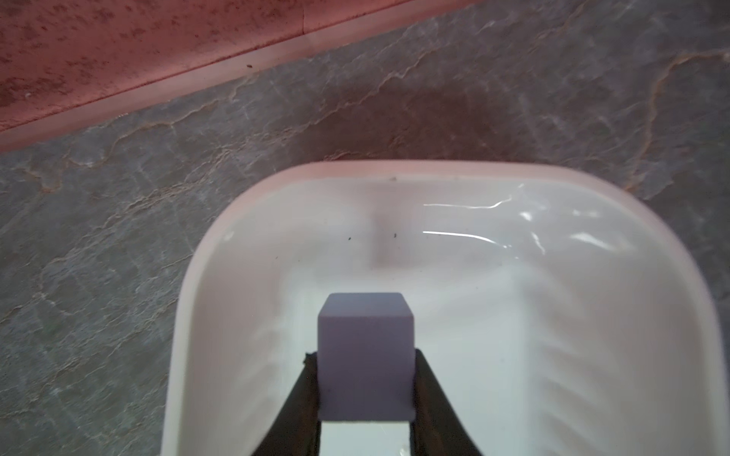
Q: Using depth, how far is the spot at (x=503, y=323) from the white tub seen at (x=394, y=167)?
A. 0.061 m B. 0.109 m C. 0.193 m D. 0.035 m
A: B. 0.109 m
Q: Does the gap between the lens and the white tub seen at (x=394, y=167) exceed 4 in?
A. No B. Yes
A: A. No
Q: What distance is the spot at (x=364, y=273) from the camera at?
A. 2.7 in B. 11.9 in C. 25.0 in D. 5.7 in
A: D. 5.7 in
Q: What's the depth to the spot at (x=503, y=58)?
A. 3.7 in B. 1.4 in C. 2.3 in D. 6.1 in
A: D. 6.1 in
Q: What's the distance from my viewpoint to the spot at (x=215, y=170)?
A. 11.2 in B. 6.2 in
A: B. 6.2 in
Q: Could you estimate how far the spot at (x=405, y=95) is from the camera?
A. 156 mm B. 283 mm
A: A. 156 mm
